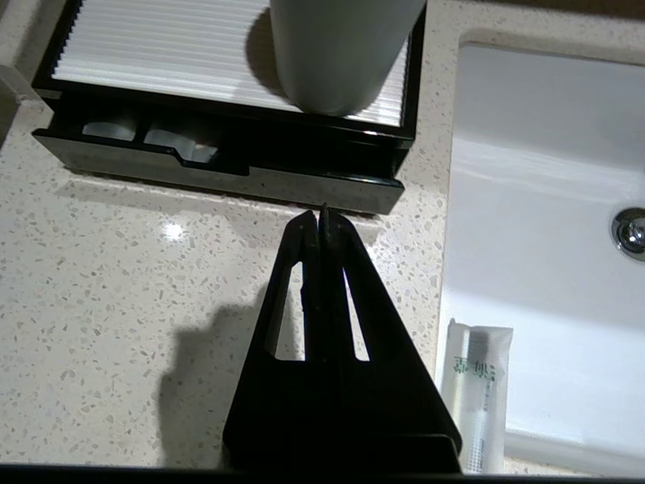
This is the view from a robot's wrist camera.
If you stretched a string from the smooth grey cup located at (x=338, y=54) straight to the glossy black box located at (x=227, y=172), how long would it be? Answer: The real-world distance between the smooth grey cup located at (x=338, y=54) and the glossy black box located at (x=227, y=172) is approximately 9.5 centimetres.
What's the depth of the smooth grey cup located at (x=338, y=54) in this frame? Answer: The range from the camera to the smooth grey cup located at (x=338, y=54) is 18.8 centimetres.
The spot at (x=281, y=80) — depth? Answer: The spot at (x=281, y=80) has a depth from the camera of 23.0 centimetres.
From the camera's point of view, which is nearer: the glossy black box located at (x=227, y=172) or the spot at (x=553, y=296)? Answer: Weighing the glossy black box located at (x=227, y=172) against the spot at (x=553, y=296) for camera distance, the nearer is the glossy black box located at (x=227, y=172).
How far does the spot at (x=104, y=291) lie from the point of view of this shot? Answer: Seen from the camera, the spot at (x=104, y=291) lies at a depth of 26.4 centimetres.
